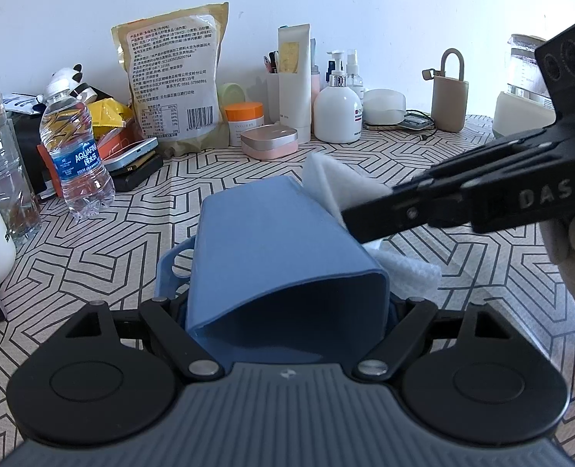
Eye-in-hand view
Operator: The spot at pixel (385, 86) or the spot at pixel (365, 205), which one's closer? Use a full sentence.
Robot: Weighing the spot at pixel (365, 205) against the spot at pixel (385, 86) for camera distance, the nearer is the spot at pixel (365, 205).
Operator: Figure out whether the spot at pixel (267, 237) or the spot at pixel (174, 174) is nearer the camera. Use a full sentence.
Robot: Comparing the spot at pixel (174, 174) and the spot at pixel (267, 237), the smaller distance from the camera belongs to the spot at pixel (267, 237).
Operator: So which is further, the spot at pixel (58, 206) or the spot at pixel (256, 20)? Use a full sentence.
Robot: For the spot at pixel (58, 206) versus the spot at pixel (256, 20), the deeper object is the spot at pixel (256, 20).
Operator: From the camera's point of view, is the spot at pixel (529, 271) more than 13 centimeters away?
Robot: yes
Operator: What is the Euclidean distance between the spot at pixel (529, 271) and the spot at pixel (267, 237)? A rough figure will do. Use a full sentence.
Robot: The segment joining the spot at pixel (529, 271) and the spot at pixel (267, 237) has a length of 22 centimeters.
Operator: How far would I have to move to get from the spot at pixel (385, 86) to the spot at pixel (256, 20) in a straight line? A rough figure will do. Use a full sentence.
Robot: Between the spot at pixel (385, 86) and the spot at pixel (256, 20), the distance is 32 centimeters.
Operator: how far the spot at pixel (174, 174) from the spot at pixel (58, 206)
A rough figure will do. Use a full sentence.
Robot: A string stretched from the spot at pixel (174, 174) to the spot at pixel (58, 206) would measure 18 centimeters.
